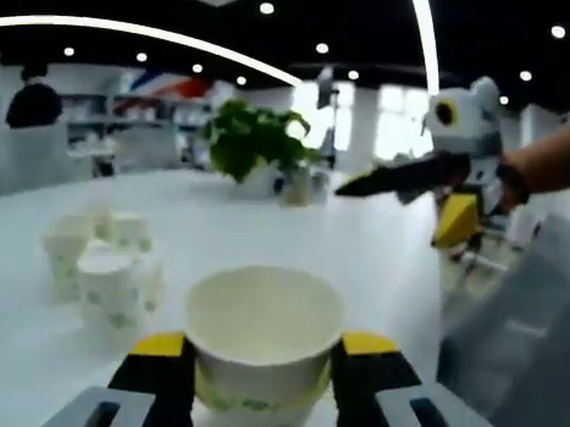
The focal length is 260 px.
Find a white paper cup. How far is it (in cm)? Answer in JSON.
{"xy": [129, 236], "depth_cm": 28.5}
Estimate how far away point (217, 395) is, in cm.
9.1
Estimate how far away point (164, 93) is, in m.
4.986
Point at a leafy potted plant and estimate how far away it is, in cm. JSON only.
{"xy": [249, 138], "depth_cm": 68.6}
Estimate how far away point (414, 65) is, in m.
3.370
